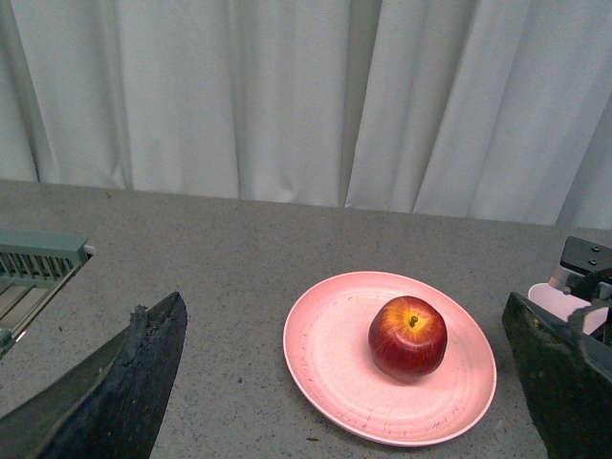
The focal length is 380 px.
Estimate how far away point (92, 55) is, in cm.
62.2
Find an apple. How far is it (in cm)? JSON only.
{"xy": [406, 335], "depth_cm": 36.8}
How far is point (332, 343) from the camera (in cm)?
43.9
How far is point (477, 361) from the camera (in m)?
0.412
